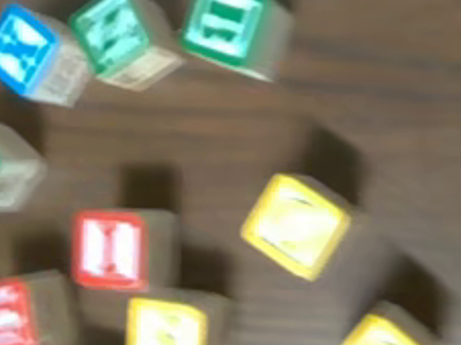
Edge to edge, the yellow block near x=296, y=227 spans 35 millimetres.
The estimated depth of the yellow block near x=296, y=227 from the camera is 249 millimetres.
